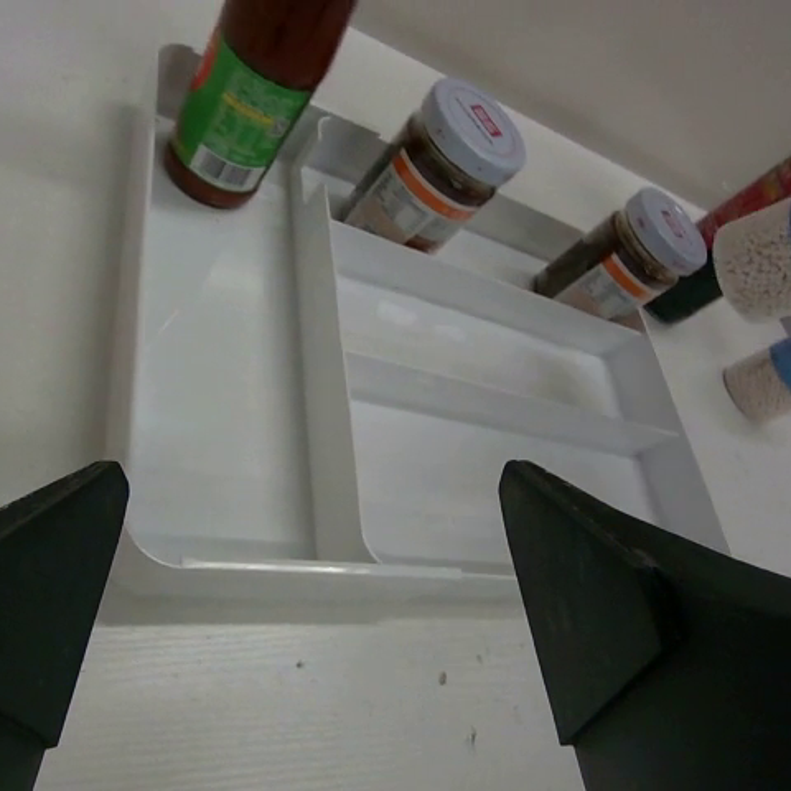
Guess how far the white divided tray @ (330, 388) is from the lens. (Unit: cm) Round it. Answer in a sentence.
By my estimate, the white divided tray @ (330, 388) is 29 centimeters from the camera.
